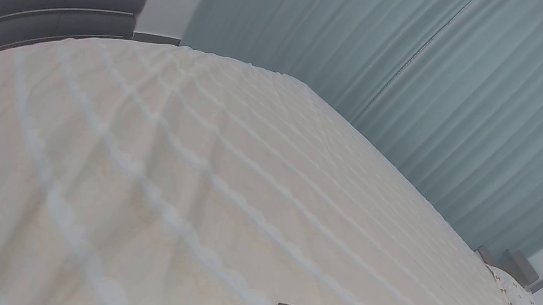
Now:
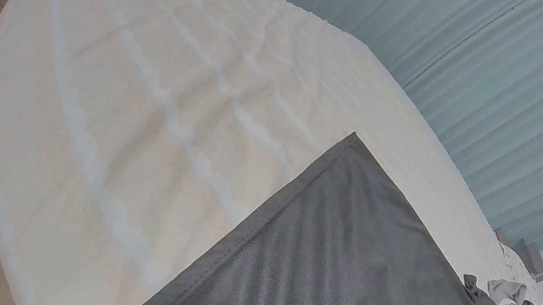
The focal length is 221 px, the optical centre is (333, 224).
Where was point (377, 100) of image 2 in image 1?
[319, 160]
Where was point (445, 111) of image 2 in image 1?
[403, 138]
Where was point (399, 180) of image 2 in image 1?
[366, 304]
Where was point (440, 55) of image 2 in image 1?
[388, 79]
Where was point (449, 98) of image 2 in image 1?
[405, 123]
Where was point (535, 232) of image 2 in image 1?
[518, 239]
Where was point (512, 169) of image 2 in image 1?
[484, 184]
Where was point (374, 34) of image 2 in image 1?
[314, 67]
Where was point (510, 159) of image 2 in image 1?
[480, 174]
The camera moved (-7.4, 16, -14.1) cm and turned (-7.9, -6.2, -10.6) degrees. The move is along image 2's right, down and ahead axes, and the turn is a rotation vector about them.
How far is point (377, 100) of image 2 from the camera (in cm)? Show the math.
Same point in image 1: (319, 160)
Lens distortion: too large to triangulate
Estimated depth ≈ 57.9 cm
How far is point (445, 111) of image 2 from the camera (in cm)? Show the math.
Same point in image 1: (403, 138)
Lens distortion: too large to triangulate
Estimated depth ≈ 131.4 cm
